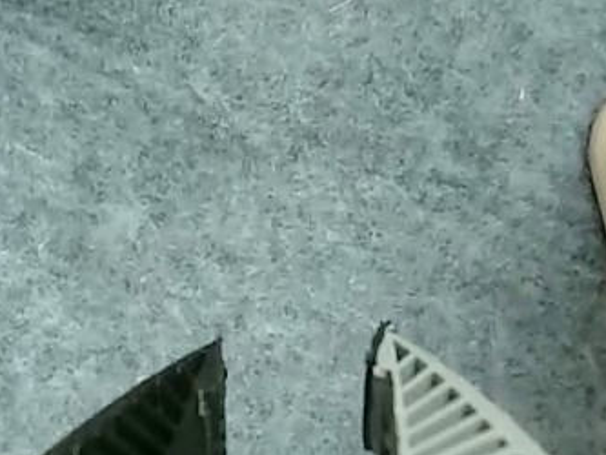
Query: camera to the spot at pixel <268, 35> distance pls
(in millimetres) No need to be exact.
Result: The depth of the spot at pixel <268, 35> is 177 millimeters.
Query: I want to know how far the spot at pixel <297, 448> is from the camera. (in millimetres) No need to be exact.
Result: By my estimate, the spot at pixel <297, 448> is 175 millimeters from the camera.
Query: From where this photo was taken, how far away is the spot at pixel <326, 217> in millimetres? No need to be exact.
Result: From the lens, the spot at pixel <326, 217> is about 177 millimeters away.
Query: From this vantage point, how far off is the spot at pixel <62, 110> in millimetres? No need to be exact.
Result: The range from the camera to the spot at pixel <62, 110> is 173 millimeters.
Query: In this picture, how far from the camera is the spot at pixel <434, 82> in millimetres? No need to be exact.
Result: The camera is separated from the spot at pixel <434, 82> by 179 millimeters.
